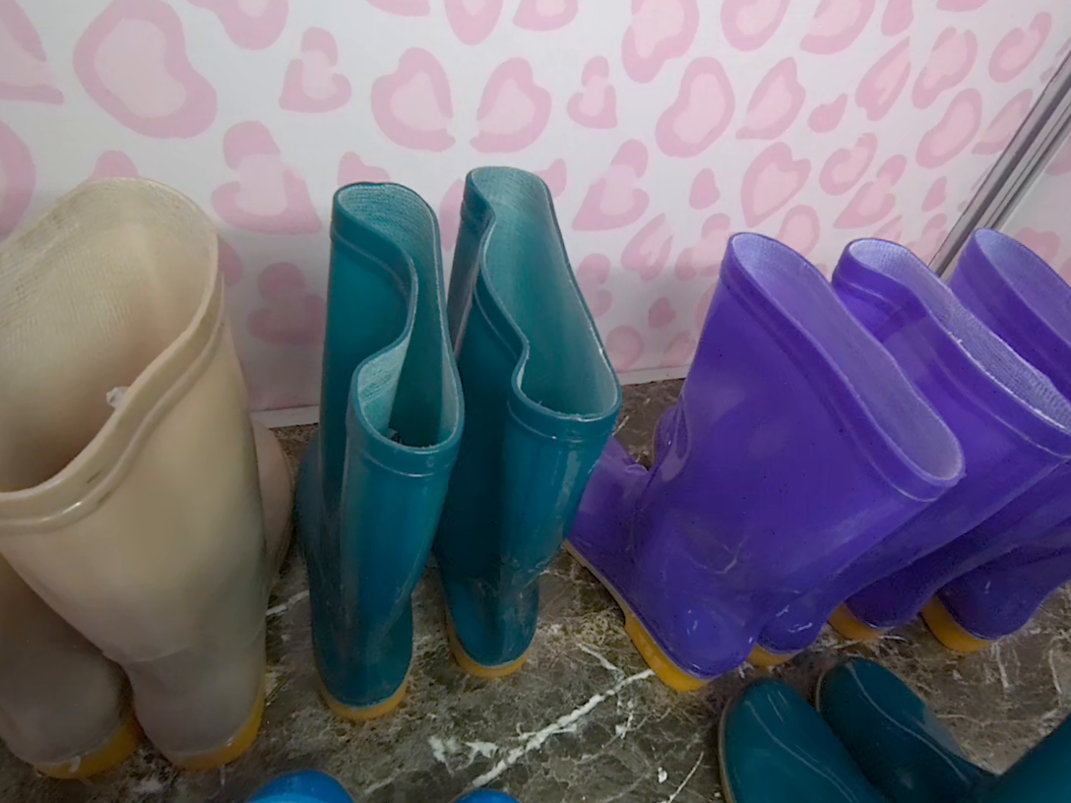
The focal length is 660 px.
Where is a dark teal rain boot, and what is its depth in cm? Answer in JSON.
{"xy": [535, 365], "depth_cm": 25.7}
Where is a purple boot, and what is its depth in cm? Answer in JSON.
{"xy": [810, 455], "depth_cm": 31.6}
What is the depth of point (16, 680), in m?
0.291
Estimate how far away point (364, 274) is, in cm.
29.9
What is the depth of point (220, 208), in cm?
45.9
